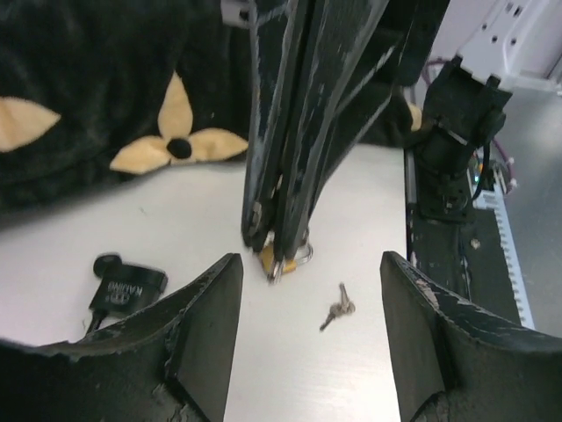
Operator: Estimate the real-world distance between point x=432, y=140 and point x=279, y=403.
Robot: ~14 inches
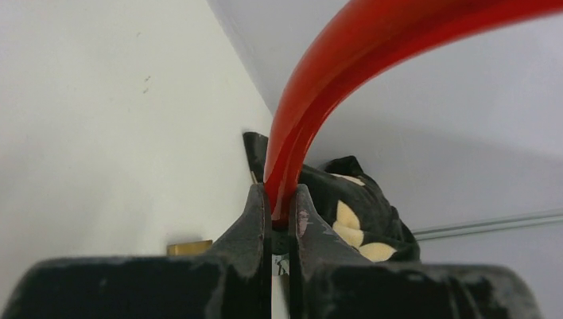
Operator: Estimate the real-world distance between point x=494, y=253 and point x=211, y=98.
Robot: ~34 inches
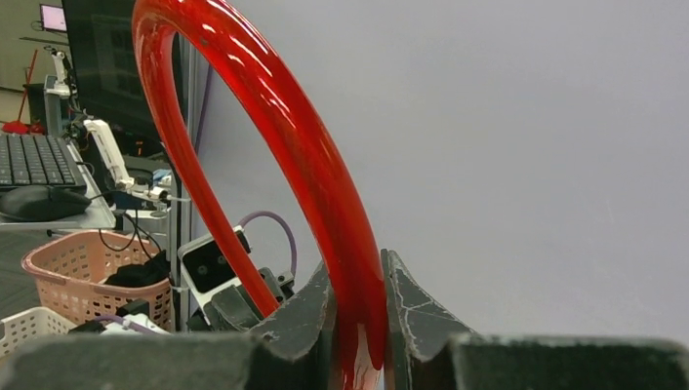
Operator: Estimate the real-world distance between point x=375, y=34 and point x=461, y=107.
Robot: ~7 inches
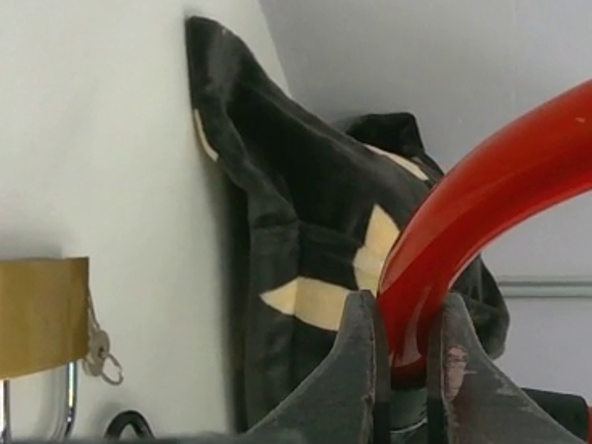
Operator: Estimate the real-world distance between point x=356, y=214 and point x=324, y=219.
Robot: ~1 inch
